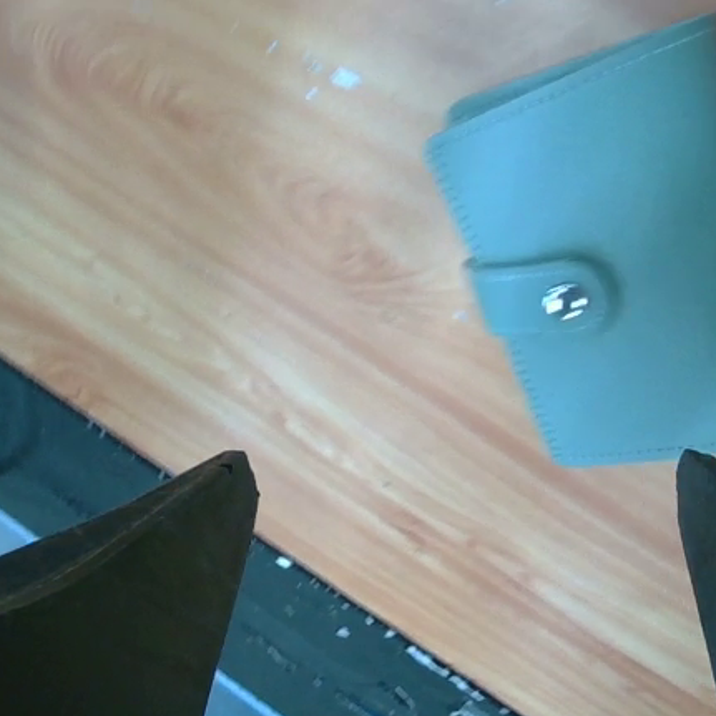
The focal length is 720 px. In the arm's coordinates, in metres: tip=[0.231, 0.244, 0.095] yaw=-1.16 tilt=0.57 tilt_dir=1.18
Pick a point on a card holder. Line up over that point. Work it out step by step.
Card holder: pixel (648, 186)
Where the gripper would land: (537, 351)
Offset right in the picture: about 0.026 m
Offset up in the picture: about 0.047 m
Picture right, in the arm's axes = (cos(yaw), sin(yaw)) = (cos(-1.16), sin(-1.16)) = (0.399, -0.917)
Picture up, in the arm's axes = (-sin(yaw), cos(yaw)) = (0.917, 0.399)
Move = offset right * picture right + offset up * picture up = 0.026 * (0.399, -0.917) + 0.047 * (0.917, 0.399) = (0.053, -0.005) m
Goal = tip + move = (0.231, 0.244) + (0.053, -0.005) = (0.284, 0.239) m
Length of the move = sqrt(0.053^2 + (-0.005)^2) = 0.053 m
Already lined up (within 0.02 m)? 0.053 >= 0.02, so no
